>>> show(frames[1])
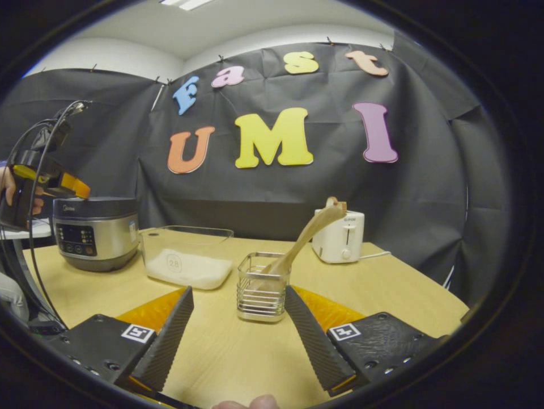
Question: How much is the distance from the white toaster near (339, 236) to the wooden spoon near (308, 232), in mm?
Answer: 310 mm

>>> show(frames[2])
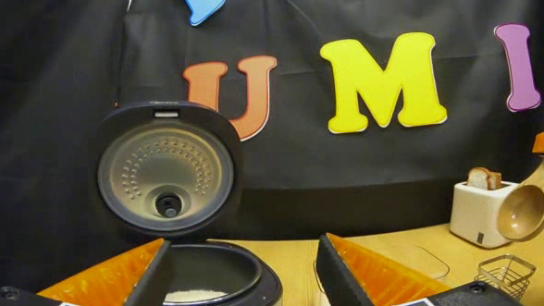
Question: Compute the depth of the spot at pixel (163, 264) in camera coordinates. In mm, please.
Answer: 129 mm

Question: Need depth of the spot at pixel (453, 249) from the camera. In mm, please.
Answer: 553 mm

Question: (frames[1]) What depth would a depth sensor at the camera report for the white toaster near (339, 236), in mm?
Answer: 507 mm

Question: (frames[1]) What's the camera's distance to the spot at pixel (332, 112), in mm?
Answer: 697 mm

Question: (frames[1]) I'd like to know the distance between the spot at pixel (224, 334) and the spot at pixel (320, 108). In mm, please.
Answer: 912 mm

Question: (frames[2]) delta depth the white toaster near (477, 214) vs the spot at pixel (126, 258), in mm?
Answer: 426 mm

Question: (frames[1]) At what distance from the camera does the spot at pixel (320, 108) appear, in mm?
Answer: 718 mm

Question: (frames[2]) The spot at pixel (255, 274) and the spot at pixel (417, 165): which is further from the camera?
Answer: the spot at pixel (417, 165)

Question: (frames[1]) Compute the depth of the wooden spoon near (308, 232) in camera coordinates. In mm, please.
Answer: 241 mm

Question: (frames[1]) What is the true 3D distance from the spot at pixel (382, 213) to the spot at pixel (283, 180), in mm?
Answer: 449 mm

